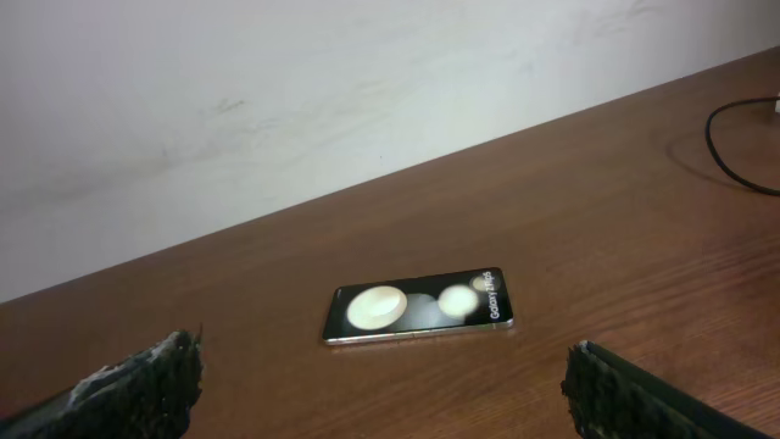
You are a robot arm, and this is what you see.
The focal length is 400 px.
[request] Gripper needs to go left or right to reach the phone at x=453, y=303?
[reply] right
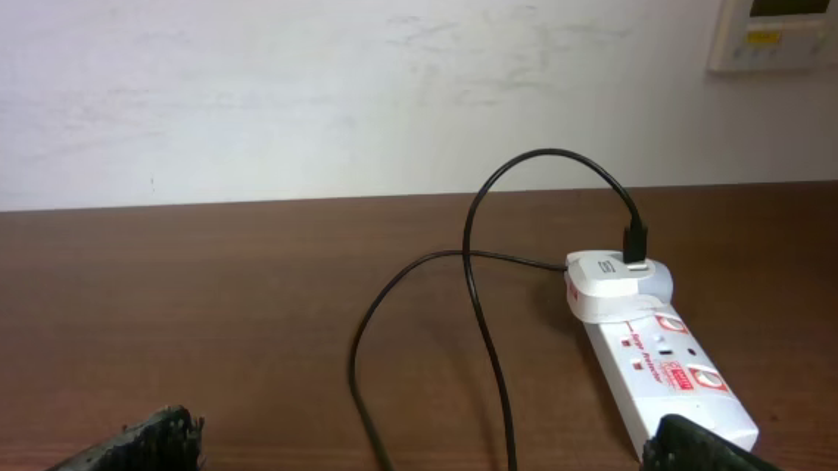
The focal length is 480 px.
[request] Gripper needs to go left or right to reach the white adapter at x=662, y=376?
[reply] right
